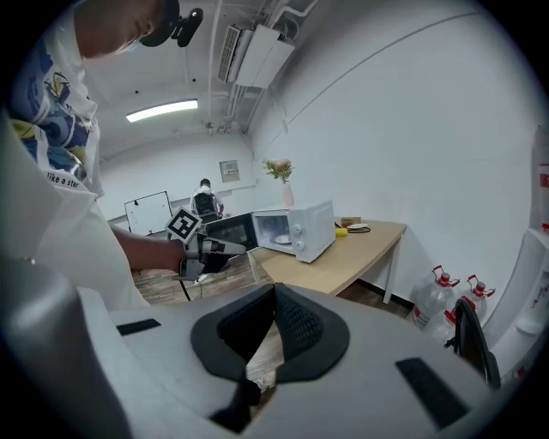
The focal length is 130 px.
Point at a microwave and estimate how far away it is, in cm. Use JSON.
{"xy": [302, 231], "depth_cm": 52.4}
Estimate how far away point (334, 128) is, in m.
1.057
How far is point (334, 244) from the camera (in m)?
0.678
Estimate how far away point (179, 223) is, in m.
0.240
